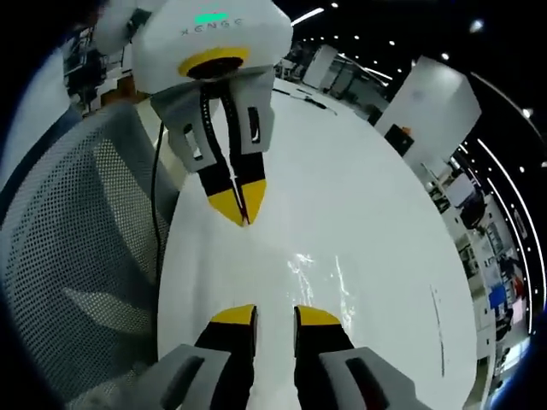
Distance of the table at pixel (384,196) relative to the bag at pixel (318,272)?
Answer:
approx. 333 millimetres
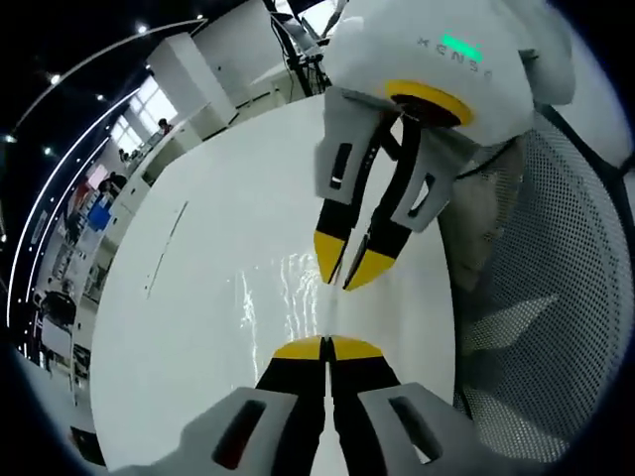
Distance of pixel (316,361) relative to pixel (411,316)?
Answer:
approx. 147 millimetres
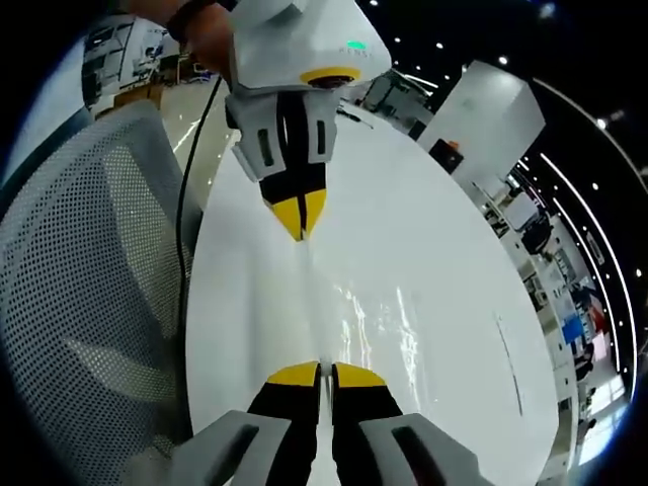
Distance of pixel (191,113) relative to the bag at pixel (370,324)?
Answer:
approx. 2650 millimetres
